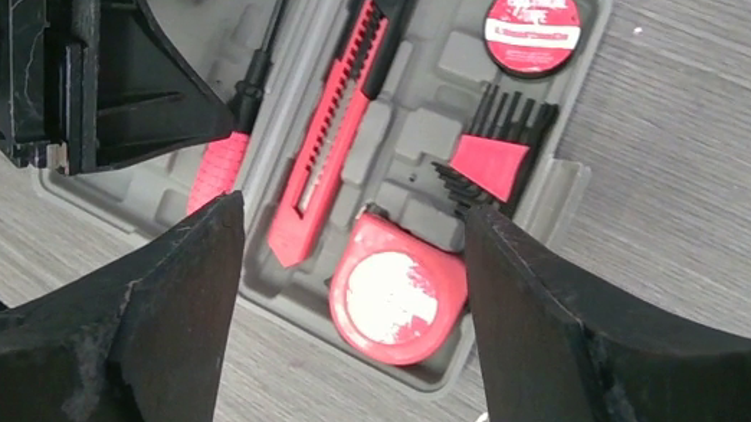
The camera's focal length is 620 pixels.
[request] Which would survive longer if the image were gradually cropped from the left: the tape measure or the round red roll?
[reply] the round red roll
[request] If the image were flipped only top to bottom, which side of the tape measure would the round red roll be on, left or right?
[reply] right
